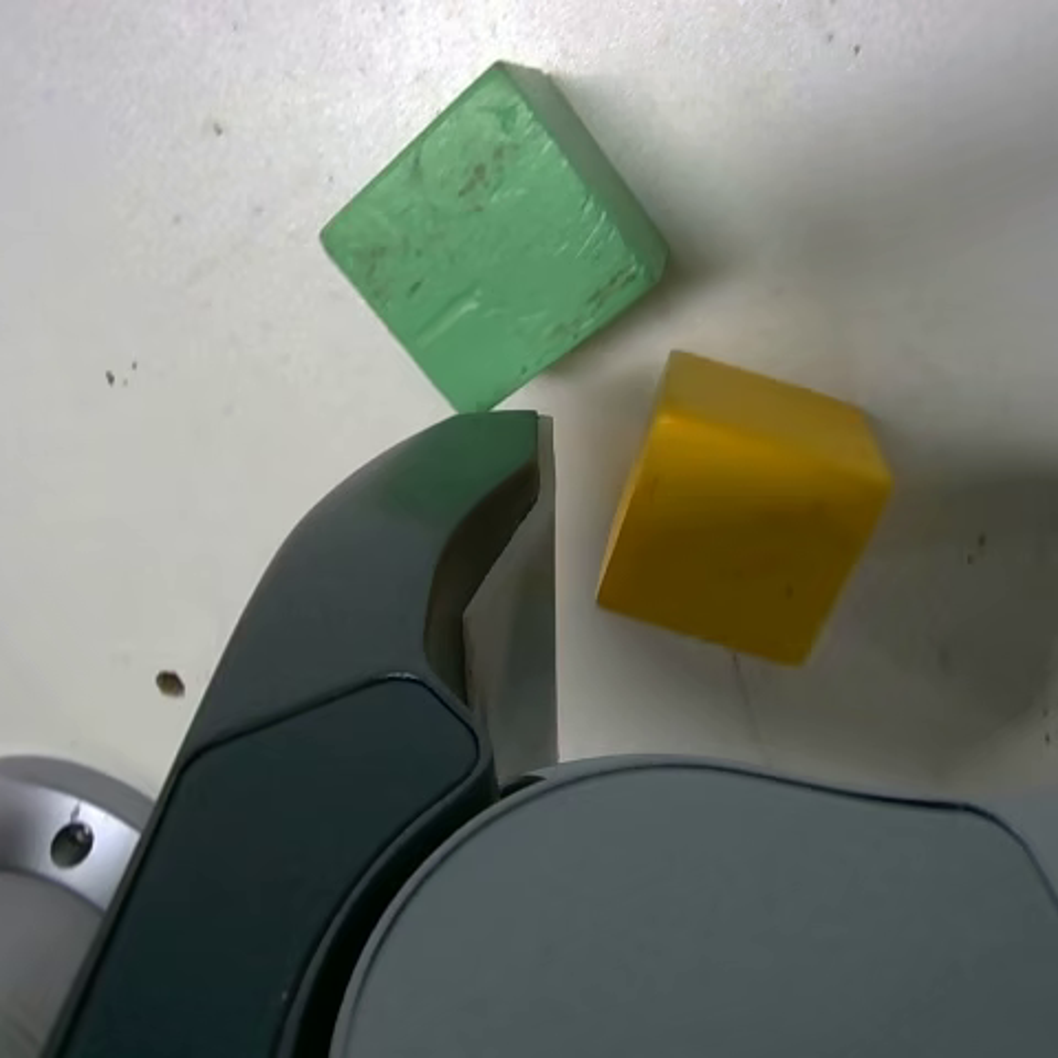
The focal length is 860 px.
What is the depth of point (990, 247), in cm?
15.5
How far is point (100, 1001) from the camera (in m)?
0.056
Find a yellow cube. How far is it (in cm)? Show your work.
Pixel: (741, 538)
Edges: (631, 474), (863, 551)
Span in pixels = sqrt((863 - 631)^2 + (551 - 474)^2) = 244 px
Actual span ≈ 4.0 cm
Distance = focal length * actual span / span in pixels = 860 * 4.0 / 244 = 14.1 cm
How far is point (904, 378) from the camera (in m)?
0.168
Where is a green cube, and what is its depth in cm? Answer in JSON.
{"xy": [492, 234], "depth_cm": 14.0}
